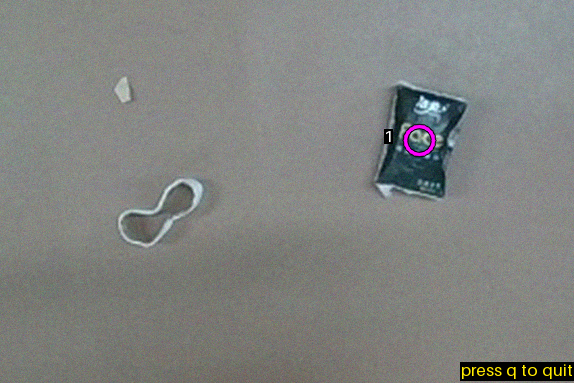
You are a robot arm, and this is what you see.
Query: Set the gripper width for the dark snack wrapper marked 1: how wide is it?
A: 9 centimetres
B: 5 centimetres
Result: B
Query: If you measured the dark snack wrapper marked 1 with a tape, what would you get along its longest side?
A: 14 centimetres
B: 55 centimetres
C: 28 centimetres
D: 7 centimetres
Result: D
